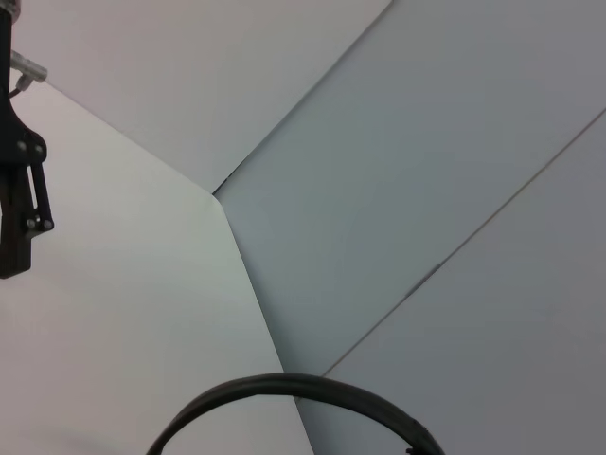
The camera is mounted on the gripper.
Give me the range from the camera to the surface at x=551, y=87.
a. 106.4 centimeters
b. 30.6 centimeters
c. 57.1 centimeters
d. 16.4 centimeters
=> c
How far does the surface at x=98, y=167 lie from the point of view of this shot?
a. 168.6 centimeters
b. 65.6 centimeters
c. 40.9 centimeters
d. 105.1 centimeters
=> b
The surface at x=254, y=260 to the surface at x=98, y=167, how far?
a. 34.1 centimeters
b. 22.8 centimeters
=> b
How do the surface at x=387, y=291 and the surface at x=380, y=100 compare, which is closer to the camera?
a. the surface at x=387, y=291
b. the surface at x=380, y=100
=> a
